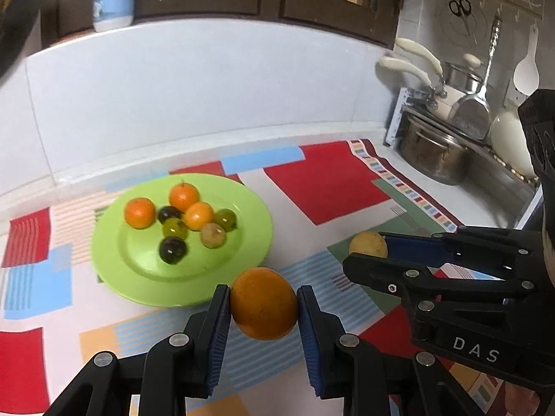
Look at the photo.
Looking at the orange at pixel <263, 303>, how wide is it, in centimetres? Close to 3.0 centimetres.
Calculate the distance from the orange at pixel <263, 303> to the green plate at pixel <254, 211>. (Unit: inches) It's about 8.7 inches.
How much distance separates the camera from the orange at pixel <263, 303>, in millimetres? The camera is 105 millimetres from the orange at pixel <263, 303>.
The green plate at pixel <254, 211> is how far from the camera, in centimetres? Estimated at 32.1 centimetres.
